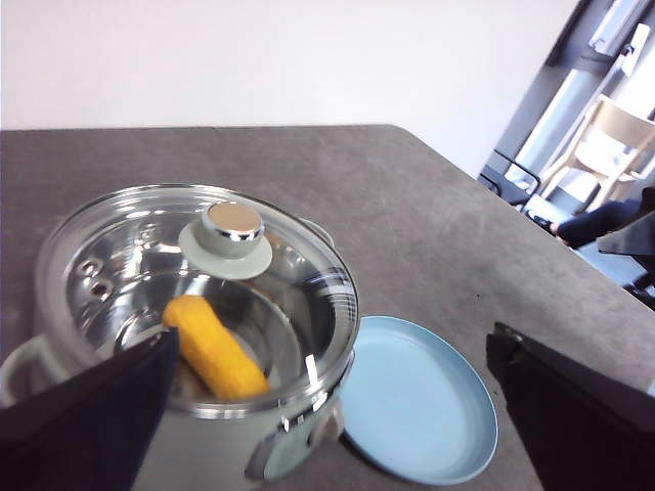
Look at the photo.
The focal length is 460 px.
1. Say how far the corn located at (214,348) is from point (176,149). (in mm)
That's roughly 479 millimeters.
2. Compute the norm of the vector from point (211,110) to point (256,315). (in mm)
Roughly 515 millimeters.
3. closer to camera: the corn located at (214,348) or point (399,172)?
The closer one is the corn located at (214,348).
